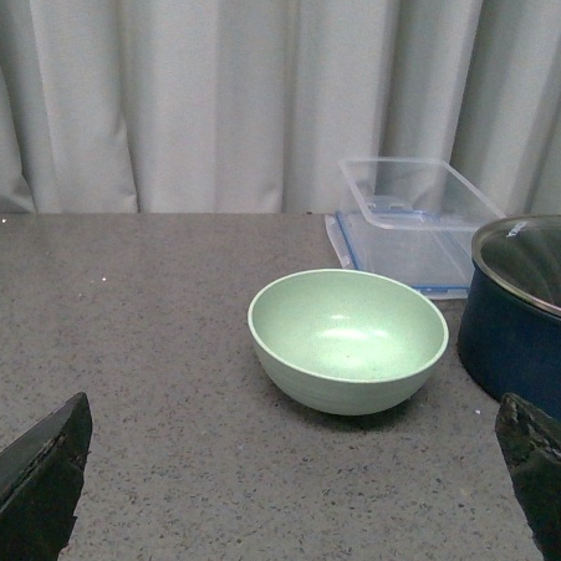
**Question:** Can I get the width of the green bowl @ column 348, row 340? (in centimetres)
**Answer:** 12.7 centimetres

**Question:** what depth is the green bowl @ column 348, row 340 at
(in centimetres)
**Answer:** 40.2 centimetres

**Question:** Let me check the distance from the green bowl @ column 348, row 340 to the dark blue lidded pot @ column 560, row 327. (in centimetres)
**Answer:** 15.0 centimetres

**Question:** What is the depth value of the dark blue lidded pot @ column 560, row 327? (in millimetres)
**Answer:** 300 millimetres

